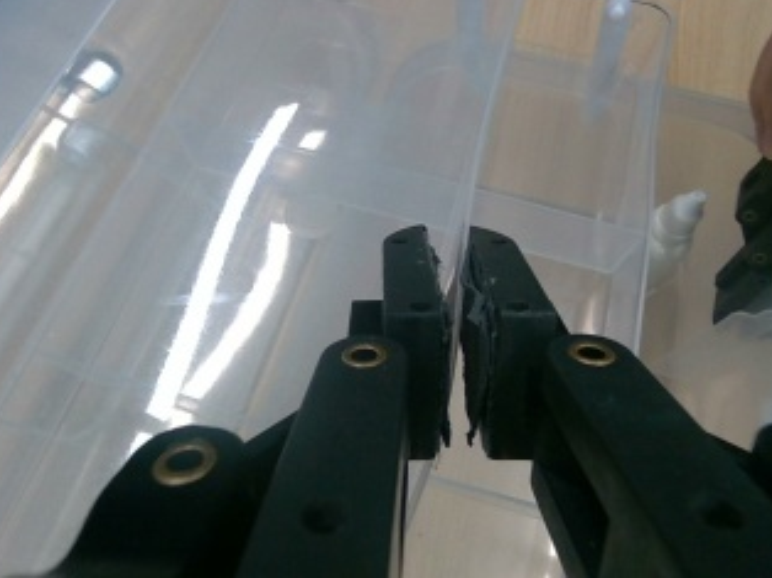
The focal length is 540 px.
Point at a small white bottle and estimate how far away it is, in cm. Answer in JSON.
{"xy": [679, 215], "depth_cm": 24.9}
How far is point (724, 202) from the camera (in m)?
0.34
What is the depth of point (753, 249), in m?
0.21
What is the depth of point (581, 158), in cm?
35.4
